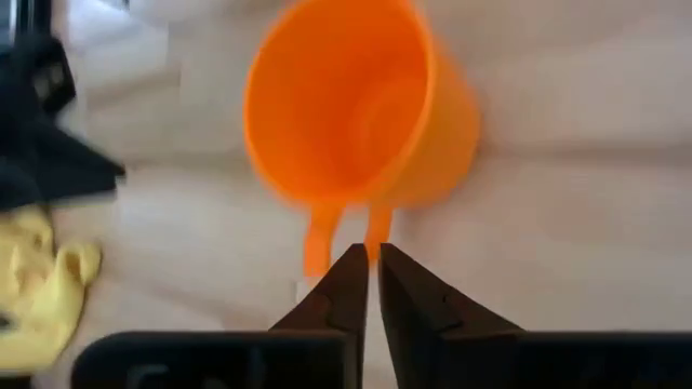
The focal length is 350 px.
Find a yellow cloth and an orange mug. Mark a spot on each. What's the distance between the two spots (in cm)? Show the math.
Yellow cloth: pixel (44, 280), depth ≈ 44.0 cm
Orange mug: pixel (363, 117), depth ≈ 20.3 cm
Difference in the image plane ≈ 41.6 cm
Depth difference = 44.0 − 20.3 = 23.7 cm
Straight-line distance = √(difference in the image plane² + depth difference²) = √(41.6² + 23.7²) = 47.9 cm
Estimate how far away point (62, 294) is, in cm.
41.4
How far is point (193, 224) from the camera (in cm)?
32.2
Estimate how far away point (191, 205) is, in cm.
32.2
